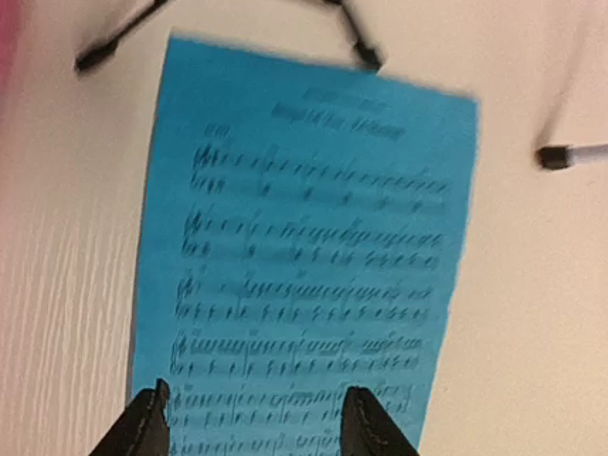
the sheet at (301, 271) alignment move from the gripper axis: 2.5 centimetres to the right; 8.7 centimetres down
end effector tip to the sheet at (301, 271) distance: 18.4 centimetres
